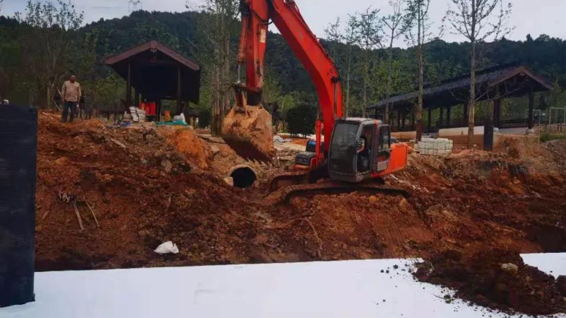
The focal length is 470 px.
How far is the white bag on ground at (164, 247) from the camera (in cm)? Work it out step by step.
Endpoints: (153, 251), (178, 250)
True span ≈ 35.7 cm
Span in pixels = √((178 - 153)² + (251 - 250)²) = 25 px
Distance = focal length × true span / span in pixels = 470 × 35.7 / 25 = 671.2 cm
